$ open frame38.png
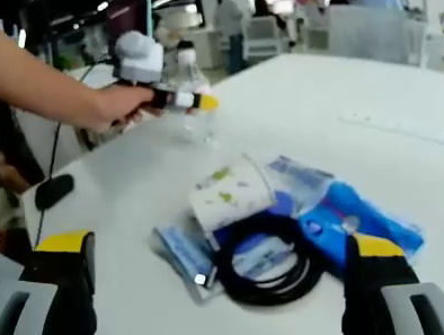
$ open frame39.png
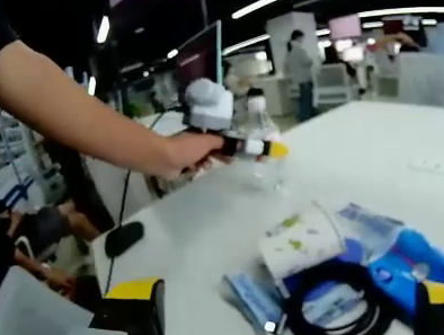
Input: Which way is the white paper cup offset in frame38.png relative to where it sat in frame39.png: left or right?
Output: Left
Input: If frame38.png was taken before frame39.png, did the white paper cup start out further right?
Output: No
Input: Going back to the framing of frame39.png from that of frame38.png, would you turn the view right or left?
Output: Left
